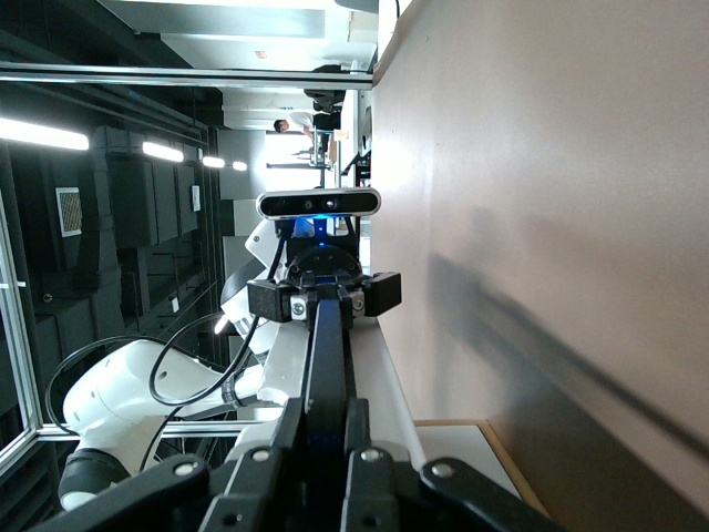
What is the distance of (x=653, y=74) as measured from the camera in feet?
0.651

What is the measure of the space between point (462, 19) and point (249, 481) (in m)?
0.519

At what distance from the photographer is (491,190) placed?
15.80 inches

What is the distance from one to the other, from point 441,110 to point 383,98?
1.858 ft

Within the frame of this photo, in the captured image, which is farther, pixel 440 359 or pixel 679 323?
pixel 440 359

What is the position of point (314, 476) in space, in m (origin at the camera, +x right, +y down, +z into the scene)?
(-0.013, 0.064, 0.130)

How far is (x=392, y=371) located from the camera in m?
0.227

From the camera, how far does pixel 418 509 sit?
0.108 m

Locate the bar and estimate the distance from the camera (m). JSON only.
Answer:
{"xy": [330, 348], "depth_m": 0.186}

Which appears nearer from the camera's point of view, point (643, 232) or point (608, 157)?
point (643, 232)

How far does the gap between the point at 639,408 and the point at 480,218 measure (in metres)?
0.253

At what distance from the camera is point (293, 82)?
4.117 ft

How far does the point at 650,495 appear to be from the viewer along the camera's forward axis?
0.661 ft

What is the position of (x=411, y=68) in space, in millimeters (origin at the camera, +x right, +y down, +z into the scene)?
(95, -350, 749)

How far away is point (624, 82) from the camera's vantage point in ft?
0.716

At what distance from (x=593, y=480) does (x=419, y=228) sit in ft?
1.656

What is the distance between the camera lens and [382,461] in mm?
116

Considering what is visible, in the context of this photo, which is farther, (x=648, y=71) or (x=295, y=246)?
(x=295, y=246)
